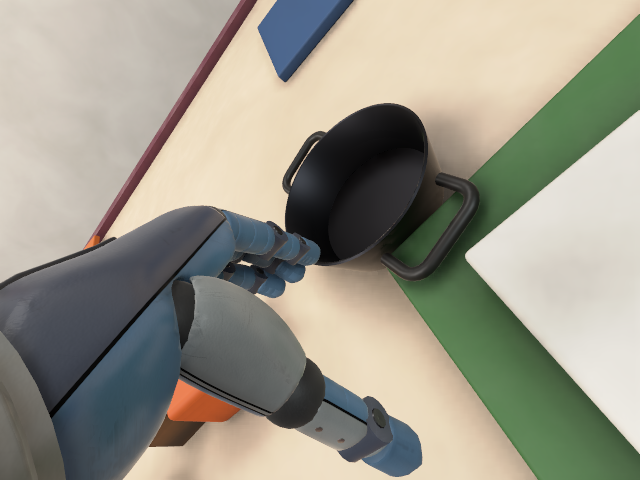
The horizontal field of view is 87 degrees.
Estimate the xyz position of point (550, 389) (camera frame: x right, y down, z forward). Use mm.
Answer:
(111, 72, 163)

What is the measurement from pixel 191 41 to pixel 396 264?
214.5 cm

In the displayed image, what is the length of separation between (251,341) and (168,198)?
0.846 meters

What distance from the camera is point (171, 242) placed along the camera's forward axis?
86 mm

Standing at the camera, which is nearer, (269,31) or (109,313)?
(109,313)

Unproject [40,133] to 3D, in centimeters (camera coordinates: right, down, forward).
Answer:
(-155.7, -59.3, 188.8)

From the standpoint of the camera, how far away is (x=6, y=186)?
1.979 metres

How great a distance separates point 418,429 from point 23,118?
2.430 metres

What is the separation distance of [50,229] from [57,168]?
17.70 inches

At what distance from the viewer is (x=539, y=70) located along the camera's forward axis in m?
0.269

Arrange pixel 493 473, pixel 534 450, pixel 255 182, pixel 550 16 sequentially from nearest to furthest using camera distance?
1. pixel 534 450
2. pixel 493 473
3. pixel 550 16
4. pixel 255 182

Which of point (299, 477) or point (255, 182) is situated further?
point (255, 182)

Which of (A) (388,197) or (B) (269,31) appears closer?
(A) (388,197)

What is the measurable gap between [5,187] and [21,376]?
2.661 m

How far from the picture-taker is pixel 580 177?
0.163m

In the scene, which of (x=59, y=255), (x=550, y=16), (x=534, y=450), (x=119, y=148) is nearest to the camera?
(x=534, y=450)

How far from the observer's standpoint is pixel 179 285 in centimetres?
7.9

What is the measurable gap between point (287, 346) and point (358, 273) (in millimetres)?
239

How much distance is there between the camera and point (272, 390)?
82 mm

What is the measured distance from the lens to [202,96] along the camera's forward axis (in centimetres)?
98.0

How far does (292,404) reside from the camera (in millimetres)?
86

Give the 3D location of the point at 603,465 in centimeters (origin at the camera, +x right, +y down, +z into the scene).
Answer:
(11.9, 9.4, 14.2)

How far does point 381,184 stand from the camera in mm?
336
